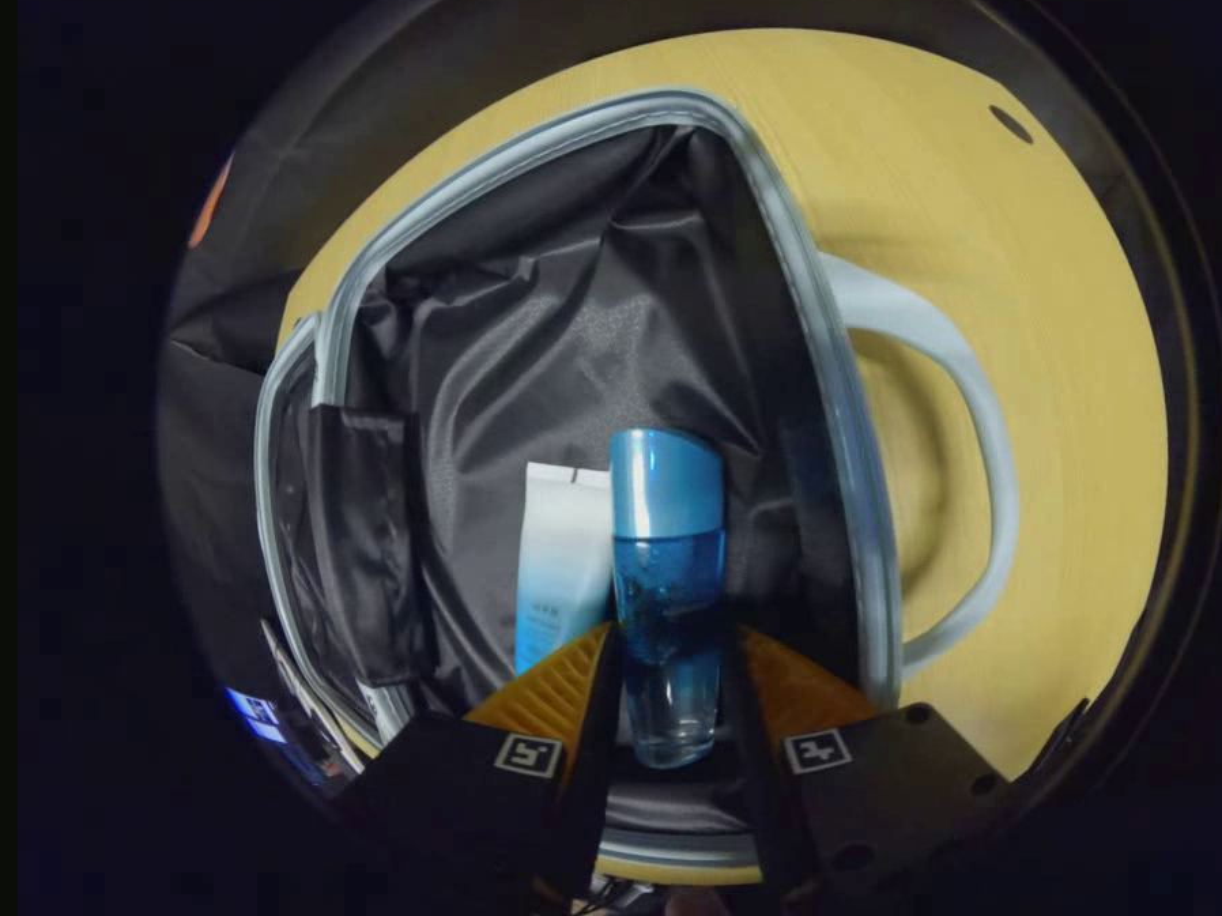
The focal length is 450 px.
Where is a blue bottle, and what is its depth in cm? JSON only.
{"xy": [667, 577], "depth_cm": 13.0}
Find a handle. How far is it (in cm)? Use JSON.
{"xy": [958, 481], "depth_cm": 20.9}
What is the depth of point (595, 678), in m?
0.105
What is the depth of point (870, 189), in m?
0.225
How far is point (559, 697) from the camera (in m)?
0.094
